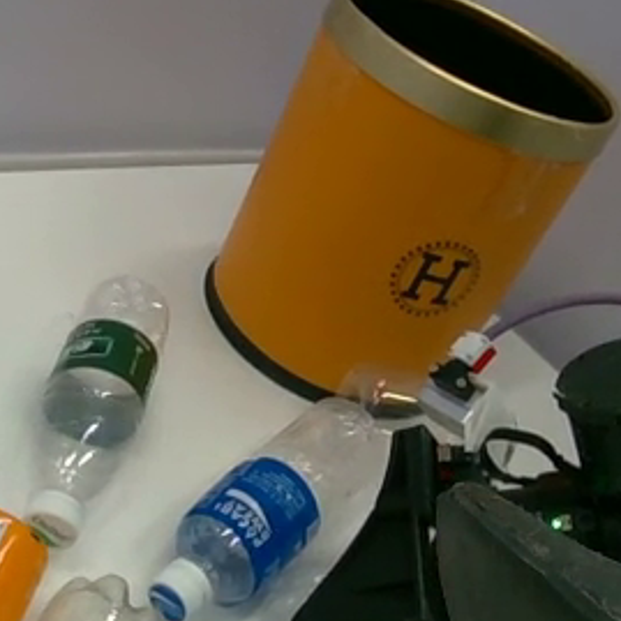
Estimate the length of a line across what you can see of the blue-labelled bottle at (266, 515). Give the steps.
Physical size ~ 6.0 cm
Opposite edges: (227, 475), (299, 550)
Apparent size = sqrt((299 - 227)**2 + (550 - 475)**2) = 104 px
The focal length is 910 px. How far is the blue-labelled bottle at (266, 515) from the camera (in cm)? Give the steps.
Depth = focal length * physical size / apparent size = 910 * 6.0 / 104 = 52.5 cm
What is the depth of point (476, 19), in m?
0.72
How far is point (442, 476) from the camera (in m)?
0.46
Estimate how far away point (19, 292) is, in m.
0.68
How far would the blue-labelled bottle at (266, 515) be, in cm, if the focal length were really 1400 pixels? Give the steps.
Depth = focal length * physical size / apparent size = 1400 * 6.0 / 104 = 80.8 cm
